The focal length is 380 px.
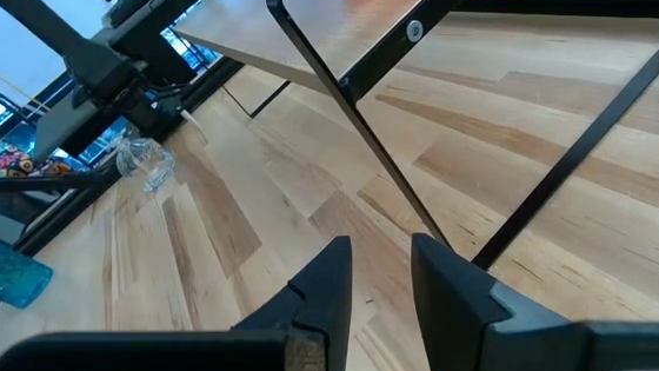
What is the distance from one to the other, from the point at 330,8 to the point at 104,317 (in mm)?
406

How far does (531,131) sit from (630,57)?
83mm

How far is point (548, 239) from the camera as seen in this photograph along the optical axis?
0.205m

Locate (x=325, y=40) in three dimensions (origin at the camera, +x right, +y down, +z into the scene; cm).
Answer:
(-0.2, -6.1, 16.0)

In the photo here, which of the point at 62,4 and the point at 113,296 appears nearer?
the point at 113,296

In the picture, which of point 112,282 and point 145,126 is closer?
point 112,282

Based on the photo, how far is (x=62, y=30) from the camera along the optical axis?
58.0cm

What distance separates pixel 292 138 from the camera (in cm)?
43.8

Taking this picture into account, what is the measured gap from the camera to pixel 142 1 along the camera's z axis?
1023 millimetres

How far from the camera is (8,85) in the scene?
8.940ft

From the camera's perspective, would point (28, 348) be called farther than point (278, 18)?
No

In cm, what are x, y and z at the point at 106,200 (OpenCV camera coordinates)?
(-37.8, 2.6, 65.9)

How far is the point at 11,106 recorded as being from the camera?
277.9cm

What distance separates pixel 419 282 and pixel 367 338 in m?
0.154

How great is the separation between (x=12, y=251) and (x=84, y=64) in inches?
11.34

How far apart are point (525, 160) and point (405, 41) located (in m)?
0.153

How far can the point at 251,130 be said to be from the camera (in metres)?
0.516

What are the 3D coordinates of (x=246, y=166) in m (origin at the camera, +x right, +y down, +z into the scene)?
(-0.097, -0.022, 0.456)

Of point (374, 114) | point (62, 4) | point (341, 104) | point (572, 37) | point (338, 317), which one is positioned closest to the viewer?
point (338, 317)

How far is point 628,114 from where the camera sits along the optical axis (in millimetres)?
224

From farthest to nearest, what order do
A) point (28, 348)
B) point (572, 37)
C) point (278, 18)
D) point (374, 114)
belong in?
point (374, 114) → point (572, 37) → point (278, 18) → point (28, 348)

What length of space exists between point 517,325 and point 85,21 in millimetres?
3495

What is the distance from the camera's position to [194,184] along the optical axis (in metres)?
0.506
